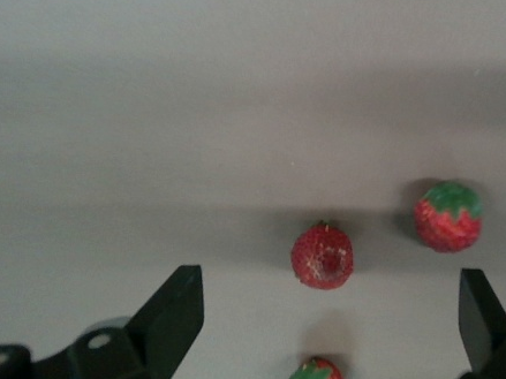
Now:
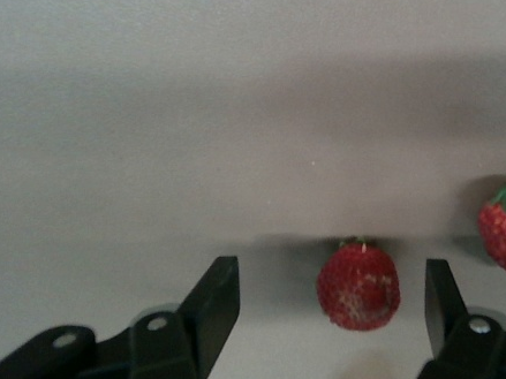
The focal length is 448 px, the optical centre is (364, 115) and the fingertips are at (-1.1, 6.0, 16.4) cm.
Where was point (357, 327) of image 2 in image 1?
[319, 286]
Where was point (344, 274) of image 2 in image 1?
[310, 247]
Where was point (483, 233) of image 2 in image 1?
[415, 220]
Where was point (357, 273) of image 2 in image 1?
[320, 246]
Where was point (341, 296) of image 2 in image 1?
[308, 262]
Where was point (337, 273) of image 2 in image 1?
[306, 246]
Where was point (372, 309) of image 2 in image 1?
[330, 271]
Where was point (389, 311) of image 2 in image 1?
[343, 275]
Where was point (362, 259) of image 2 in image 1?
[325, 236]
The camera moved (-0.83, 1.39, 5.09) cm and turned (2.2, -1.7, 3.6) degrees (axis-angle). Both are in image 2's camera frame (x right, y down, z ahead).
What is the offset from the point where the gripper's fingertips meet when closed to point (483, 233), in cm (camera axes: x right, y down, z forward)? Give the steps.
Same point in image 1: (415, 220)
Lens distortion: small
Corrected for the turn = (415, 220) rotated by (-2.2, 1.7, -3.6) degrees = (436, 235)
Shift in x = 436 - 483 = -47 px
Pixels from centre = 436 - 364 = 72 px
Depth = (focal length · move right - pixels from centre · move ahead) / shift = (448 · (-0.83) - 72 · 5.09) / (-47) = (-371.84 - 366.48) / (-47) = -738.32 / (-47) = 15.7 cm
Right of the camera = (x - centre x) · depth / focal length = (483 - 364) · 15.7 / 448 = 4.2 cm
Down from the camera = (y - centre y) · depth / focal length = (233 - 115) · 15.7 / 448 = 4.1 cm
From the fingertips = (right, down, depth) - fingertips = (4.2, 4.1, 15.7) - (-1.1, 6.0, 16.4) = (5.3, -1.9, -0.7) cm
Between the fingers? no
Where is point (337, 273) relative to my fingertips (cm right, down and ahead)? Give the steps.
Same point in image 1: (306, 246)
Lens distortion: small, but the parallax is too slight for a reliable depth
Depth by eye ≈ 15.9 cm
Right of the camera = (x - centre x) · depth / focal length = (337 - 364) · 15.9 / 448 = -1.0 cm
Down from the camera = (y - centre y) · depth / focal length = (273 - 115) · 15.9 / 448 = 5.6 cm
From the fingertips = (right, down, depth) - fingertips = (-1.0, 5.6, 15.9) - (-1.1, 6.0, 16.4) = (0.1, -0.4, -0.5) cm
Between the fingers? yes
